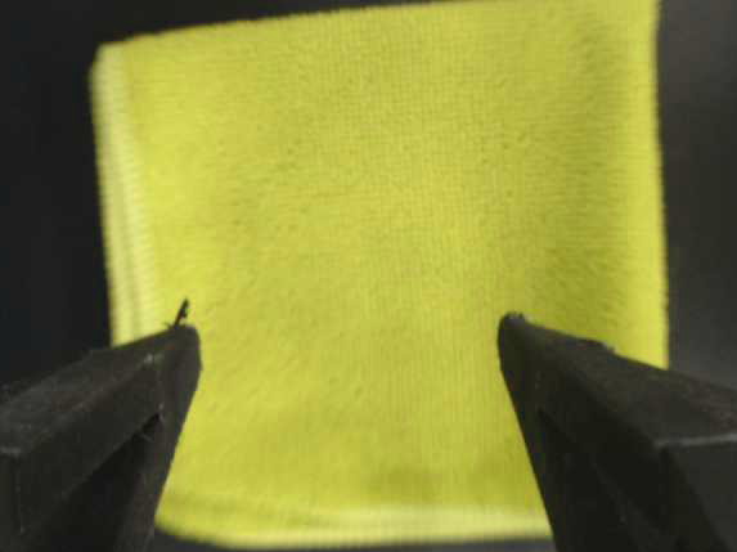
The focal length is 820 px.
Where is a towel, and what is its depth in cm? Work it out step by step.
Position in the image: (394, 246)
Opposite edges: (110, 285), (663, 262)
Size in the image = sqrt((663 - 110)**2 + (285 - 262)**2) = 553 px
Actual size ~ 16.5 cm
Distance = focal length * actual size / size in the image = 820 * 16.5 / 553 = 24.5 cm
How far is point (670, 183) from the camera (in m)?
0.238
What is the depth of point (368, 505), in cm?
24.6
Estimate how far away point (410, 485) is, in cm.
24.4
